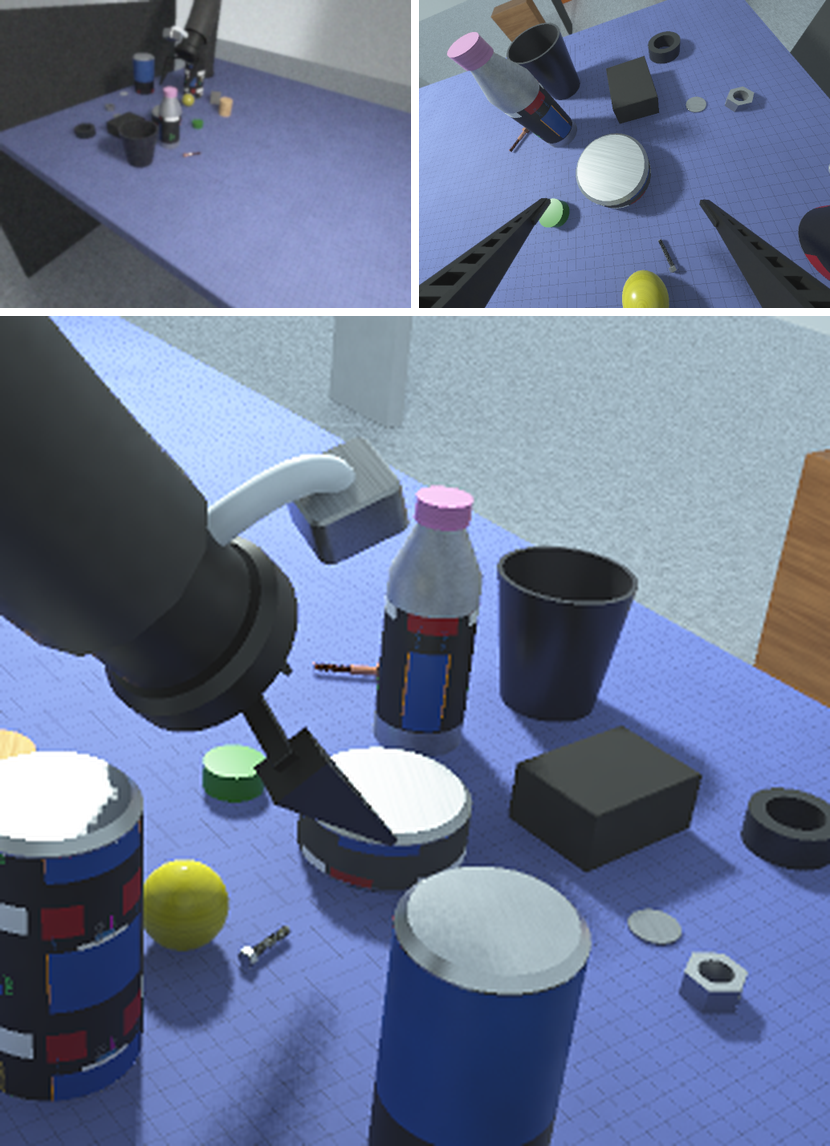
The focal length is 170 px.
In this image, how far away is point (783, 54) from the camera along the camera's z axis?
0.753 feet

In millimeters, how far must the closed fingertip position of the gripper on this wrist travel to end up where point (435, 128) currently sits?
467

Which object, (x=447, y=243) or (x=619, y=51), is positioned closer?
(x=447, y=243)

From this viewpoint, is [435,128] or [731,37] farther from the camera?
[435,128]

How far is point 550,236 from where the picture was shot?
0.676 ft

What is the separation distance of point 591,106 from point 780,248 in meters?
0.281

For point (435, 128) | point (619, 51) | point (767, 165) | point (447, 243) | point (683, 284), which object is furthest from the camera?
point (435, 128)

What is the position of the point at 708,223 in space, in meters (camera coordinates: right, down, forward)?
(0.086, 0.071, 0.173)

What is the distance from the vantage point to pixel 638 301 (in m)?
0.130

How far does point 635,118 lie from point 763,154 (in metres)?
0.157

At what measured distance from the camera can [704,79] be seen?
0.798 feet

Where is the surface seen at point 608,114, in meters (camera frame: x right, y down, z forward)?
(-0.025, -0.061, 0.260)

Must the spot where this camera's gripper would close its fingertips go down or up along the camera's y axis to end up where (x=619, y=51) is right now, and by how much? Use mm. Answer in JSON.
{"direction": "up", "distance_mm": 222}

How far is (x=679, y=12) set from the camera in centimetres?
31.6

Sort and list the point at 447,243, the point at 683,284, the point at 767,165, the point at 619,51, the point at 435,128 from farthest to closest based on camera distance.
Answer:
1. the point at 435,128
2. the point at 619,51
3. the point at 447,243
4. the point at 767,165
5. the point at 683,284

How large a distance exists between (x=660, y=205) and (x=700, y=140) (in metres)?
0.094

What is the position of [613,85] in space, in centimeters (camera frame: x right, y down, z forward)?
(-1.5, -9.4, 23.3)

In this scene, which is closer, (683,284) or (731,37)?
(683,284)

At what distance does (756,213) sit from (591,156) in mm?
180

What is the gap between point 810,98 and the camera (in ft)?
0.651

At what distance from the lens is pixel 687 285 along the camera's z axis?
0.517 ft

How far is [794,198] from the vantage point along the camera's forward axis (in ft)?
0.539

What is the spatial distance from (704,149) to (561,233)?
0.200 m

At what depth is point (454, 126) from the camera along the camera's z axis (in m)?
0.340

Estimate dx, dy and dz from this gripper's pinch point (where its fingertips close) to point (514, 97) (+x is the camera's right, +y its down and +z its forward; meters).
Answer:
(-0.107, -0.088, 0.047)

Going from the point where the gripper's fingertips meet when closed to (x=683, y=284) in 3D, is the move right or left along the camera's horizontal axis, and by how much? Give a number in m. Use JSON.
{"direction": "right", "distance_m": 0.055}

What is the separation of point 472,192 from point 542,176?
12.3cm
